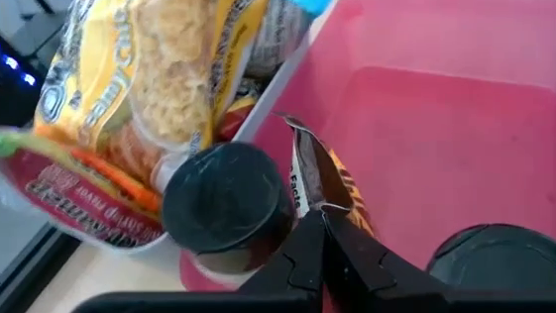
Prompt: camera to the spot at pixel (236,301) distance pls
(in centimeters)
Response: 3.5 cm.

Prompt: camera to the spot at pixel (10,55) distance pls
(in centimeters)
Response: 187.5 cm.

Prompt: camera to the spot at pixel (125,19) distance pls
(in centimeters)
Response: 14.7 cm.

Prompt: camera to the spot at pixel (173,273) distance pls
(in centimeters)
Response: 21.6 cm.

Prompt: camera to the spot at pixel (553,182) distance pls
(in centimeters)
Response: 19.3 cm.

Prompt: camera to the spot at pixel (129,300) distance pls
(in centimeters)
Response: 3.5 cm.

